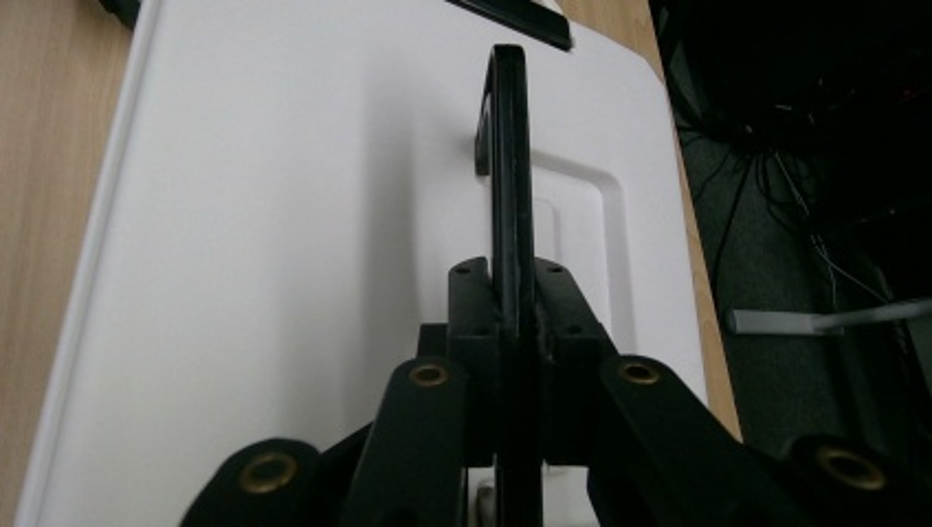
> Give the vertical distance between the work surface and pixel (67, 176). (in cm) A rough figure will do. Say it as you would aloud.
zero centimetres
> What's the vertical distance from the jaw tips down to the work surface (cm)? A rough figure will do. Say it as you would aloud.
twenty-two centimetres
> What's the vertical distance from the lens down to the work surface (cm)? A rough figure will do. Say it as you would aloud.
thirty-two centimetres
